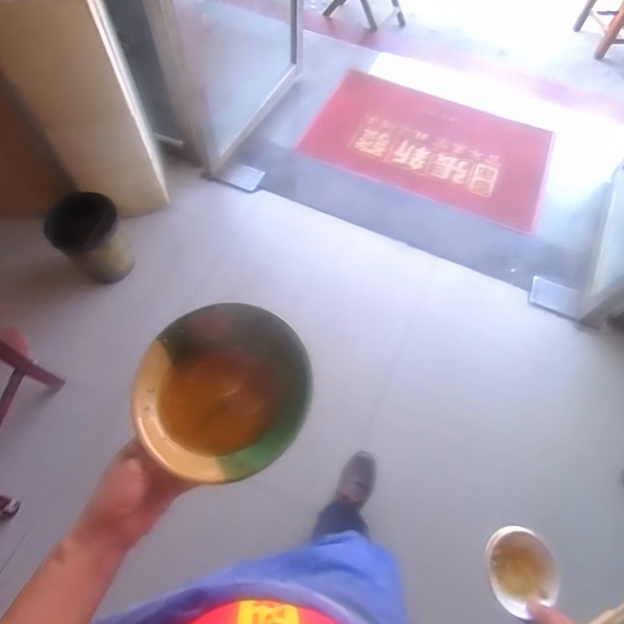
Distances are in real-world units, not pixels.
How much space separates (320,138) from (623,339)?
5.213ft

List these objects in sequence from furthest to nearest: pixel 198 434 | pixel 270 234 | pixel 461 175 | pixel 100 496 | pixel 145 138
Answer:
pixel 461 175 > pixel 270 234 > pixel 145 138 > pixel 198 434 > pixel 100 496

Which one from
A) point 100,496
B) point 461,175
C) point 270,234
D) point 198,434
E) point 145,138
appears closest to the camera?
point 100,496

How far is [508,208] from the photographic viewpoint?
2.003 metres

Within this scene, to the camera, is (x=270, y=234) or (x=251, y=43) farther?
(x=251, y=43)

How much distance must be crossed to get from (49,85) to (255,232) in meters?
0.867

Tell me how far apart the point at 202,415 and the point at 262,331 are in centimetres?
12.0

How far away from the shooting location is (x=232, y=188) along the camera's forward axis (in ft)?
6.553

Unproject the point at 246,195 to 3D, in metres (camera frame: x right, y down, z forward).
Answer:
(-0.310, -0.551, 1.981)

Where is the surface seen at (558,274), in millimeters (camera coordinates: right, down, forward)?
(980, -153, 1733)

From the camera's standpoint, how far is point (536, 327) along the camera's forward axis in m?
1.762

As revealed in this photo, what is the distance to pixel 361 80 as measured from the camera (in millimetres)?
2337

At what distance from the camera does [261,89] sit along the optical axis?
90.82 inches

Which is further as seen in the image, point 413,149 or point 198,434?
point 413,149

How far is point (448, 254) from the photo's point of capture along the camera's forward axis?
1.929m

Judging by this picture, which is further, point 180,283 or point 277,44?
point 277,44

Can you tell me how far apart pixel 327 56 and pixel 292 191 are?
1.059 metres

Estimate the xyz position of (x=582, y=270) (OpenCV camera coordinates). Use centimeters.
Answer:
(106.8, -16.7, 172.2)

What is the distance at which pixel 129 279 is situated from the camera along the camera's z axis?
1669mm

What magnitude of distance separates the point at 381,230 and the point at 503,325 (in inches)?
26.43

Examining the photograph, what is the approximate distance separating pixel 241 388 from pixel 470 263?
1.596 meters

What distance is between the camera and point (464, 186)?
206.9 cm

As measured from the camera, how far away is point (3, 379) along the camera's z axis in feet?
4.003
